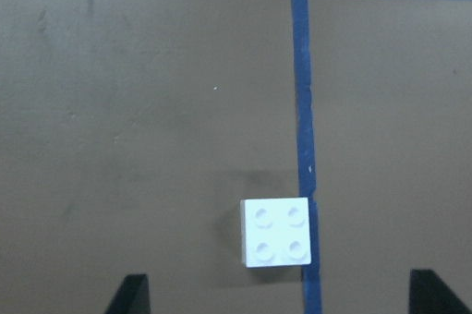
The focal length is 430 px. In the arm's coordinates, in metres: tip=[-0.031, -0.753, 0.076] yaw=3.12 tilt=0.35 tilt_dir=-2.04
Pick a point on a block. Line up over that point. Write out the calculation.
Block: pixel (274, 224)
Spot straight below the gripper: (254, 268)
Gap right in the picture ≈ 0.011 m
Gap up in the picture ≈ 0.021 m
Picture right, in the arm's axes = (cos(yaw), sin(yaw)) = (cos(3.12), sin(3.12)) = (-1.000, 0.022)
Picture up, in the arm's axes = (-sin(yaw), cos(yaw)) = (-0.022, -1.000)
Move = gap right · picture right + gap up · picture up = 0.011 · (-1.000, 0.022) + 0.021 · (-0.022, -1.000) = (-0.011, -0.021) m
Target = tip + move = (-0.031, -0.753) + (-0.011, -0.021) = (-0.042, -0.774) m
Length of the move = √((-0.011)² + (-0.021)²) = 0.024 m
Lined up before moving (within 0.02 m)? 0.024 ≥ 0.02, so no
